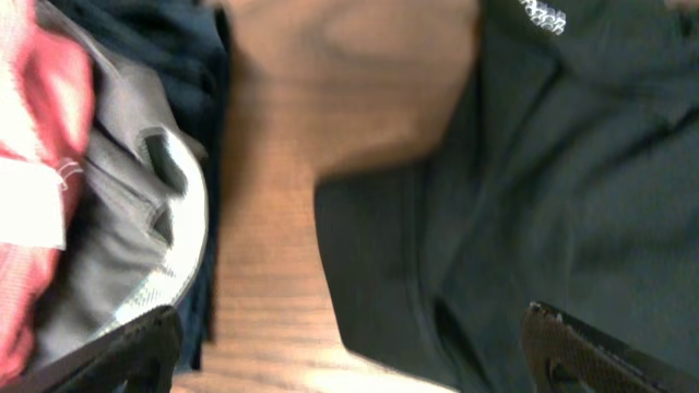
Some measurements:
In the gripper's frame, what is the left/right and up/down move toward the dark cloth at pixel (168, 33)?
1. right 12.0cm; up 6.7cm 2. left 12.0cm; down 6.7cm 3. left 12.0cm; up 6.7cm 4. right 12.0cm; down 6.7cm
3. left 12.0cm; up 6.7cm
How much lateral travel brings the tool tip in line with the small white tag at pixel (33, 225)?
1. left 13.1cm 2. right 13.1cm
1. left 13.1cm
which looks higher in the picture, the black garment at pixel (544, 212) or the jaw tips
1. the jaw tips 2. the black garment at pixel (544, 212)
2. the black garment at pixel (544, 212)
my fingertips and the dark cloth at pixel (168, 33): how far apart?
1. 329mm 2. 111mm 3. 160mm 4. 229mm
4. 229mm
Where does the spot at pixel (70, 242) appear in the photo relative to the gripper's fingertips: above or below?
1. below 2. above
2. above
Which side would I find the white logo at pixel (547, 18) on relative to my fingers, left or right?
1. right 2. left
1. right
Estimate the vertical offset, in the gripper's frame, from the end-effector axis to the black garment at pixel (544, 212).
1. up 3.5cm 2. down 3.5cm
2. down 3.5cm
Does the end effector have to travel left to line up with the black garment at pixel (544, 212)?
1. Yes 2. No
2. No
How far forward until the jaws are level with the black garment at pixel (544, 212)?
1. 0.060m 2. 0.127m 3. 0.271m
2. 0.127m
